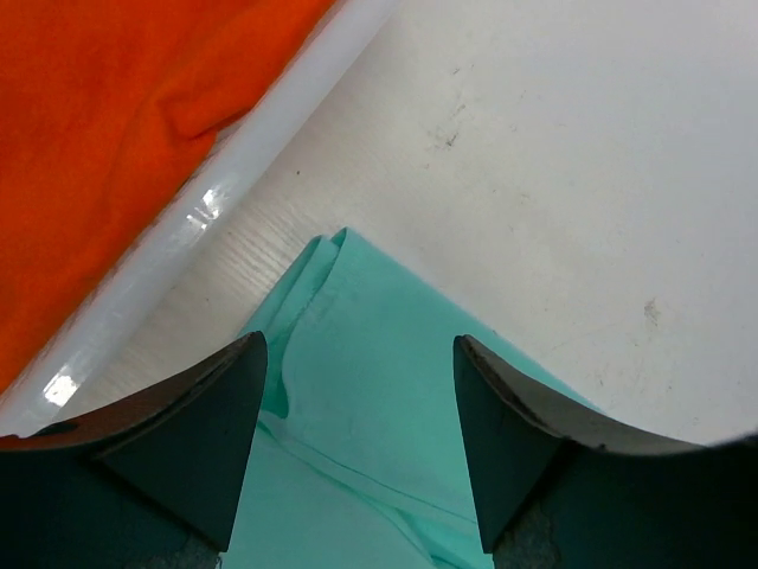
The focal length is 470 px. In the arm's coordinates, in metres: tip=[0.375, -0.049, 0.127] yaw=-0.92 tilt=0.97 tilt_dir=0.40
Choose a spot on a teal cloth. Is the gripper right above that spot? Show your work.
Teal cloth: at (359, 411)
Where the gripper would land: (302, 328)
Error right in the picture ≈ 0.033 m
Error up in the picture ≈ -0.047 m
Picture right, in the arm's axes = (cos(yaw), sin(yaw)) = (cos(-0.92), sin(-0.92)) = (0.606, -0.796)
Picture up, in the arm's axes = (-sin(yaw), cos(yaw)) = (0.796, 0.606)
Move = error right · picture right + error up · picture up = 0.033 · (0.606, -0.796) + (-0.047) · (0.796, 0.606) = (-0.017, -0.055) m
Target = tip + move = (0.375, -0.049) + (-0.017, -0.055) = (0.358, -0.104) m
Distance to move = √((-0.017)² + (-0.055)²) = 0.058 m
Lined up (within 0.02 m)? 0.058 ≥ 0.02, so no
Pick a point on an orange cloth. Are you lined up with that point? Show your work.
Orange cloth: at (120, 89)
Where the gripper would land: (302, 328)
Error right in the picture ≈ -0.083 m
Error up in the picture ≈ 0.100 m
Picture right, in the arm's axes = (cos(yaw), sin(yaw)) = (cos(-0.92), sin(-0.92)) = (0.606, -0.796)
Picture up, in the arm's axes = (-sin(yaw), cos(yaw)) = (0.796, 0.606)
Move = error right · picture right + error up · picture up = -0.083 · (0.606, -0.796) + 0.100 · (0.796, 0.606) = (0.029, 0.127) m
Target = tip + move = (0.375, -0.049) + (0.029, 0.127) = (0.404, 0.078) m
Distance to move = √(0.029² + 0.127²) = 0.130 m
Lined up (within 0.02 m)? 0.130 ≥ 0.02, so no
